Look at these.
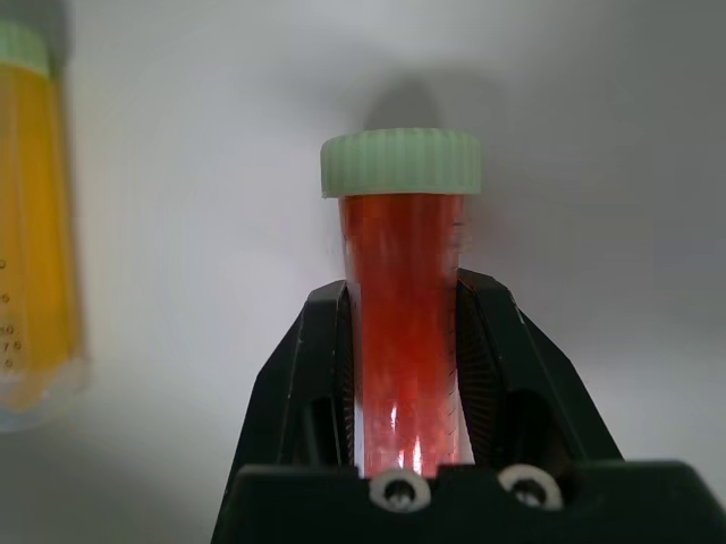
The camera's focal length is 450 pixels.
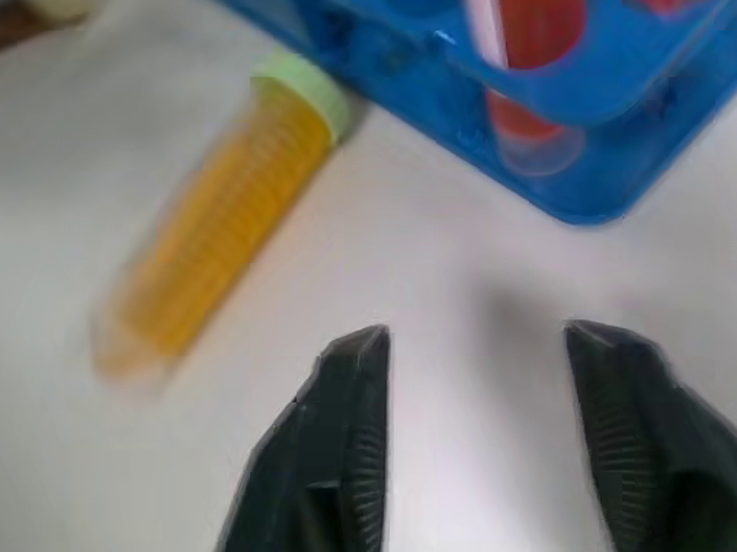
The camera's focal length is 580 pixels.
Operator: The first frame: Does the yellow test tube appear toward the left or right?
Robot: left
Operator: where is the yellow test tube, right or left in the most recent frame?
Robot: left
